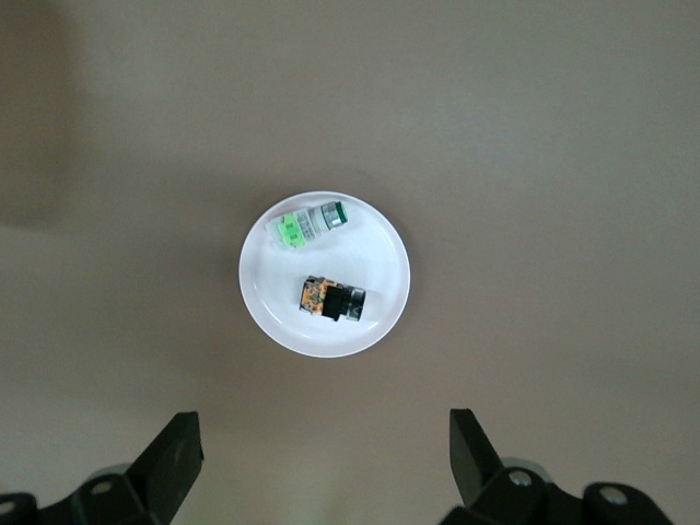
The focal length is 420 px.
[request] Tell me how far into the scene the spot at [19, 395] sits, measured from the camera. I need it in m. Tell me briefly.
[reply] Maybe 0.535 m.
[request] How far does the camera sit from the spot at [19, 57] (m)? Tell me briefly.
[reply] 0.436 m from the camera.
[request] Depth estimate for the spot at [195, 396], please. I need it in m. Tell me briefly.
[reply] The spot at [195, 396] sits about 0.518 m away.
[request] Camera distance of the spot at [618, 103] (m)? Tell me briefly.
[reply] I'd say 0.410 m.
